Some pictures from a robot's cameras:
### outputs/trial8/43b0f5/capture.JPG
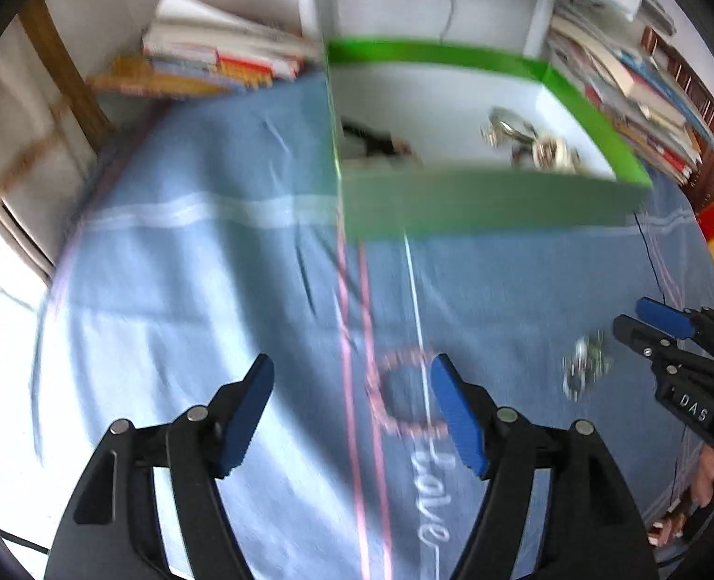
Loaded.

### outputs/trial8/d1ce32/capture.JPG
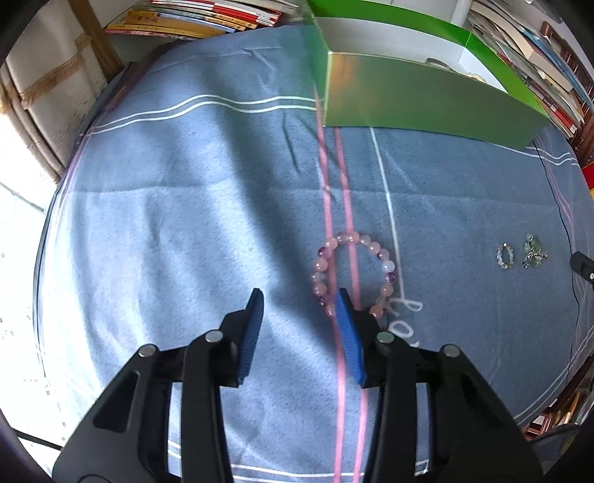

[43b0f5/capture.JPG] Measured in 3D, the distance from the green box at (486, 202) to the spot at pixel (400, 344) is 0.101 m.
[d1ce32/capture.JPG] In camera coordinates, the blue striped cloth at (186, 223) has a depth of 0.152 m.
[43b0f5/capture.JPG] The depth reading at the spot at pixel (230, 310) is 0.175 m.
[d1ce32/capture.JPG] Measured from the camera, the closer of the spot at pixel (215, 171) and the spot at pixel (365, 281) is the spot at pixel (365, 281).
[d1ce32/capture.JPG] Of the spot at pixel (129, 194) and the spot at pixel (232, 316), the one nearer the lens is the spot at pixel (232, 316).
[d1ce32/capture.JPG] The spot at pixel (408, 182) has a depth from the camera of 0.156 m.
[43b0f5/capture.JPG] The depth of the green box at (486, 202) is 0.156 m.
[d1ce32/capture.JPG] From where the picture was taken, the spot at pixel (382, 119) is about 0.162 m away.
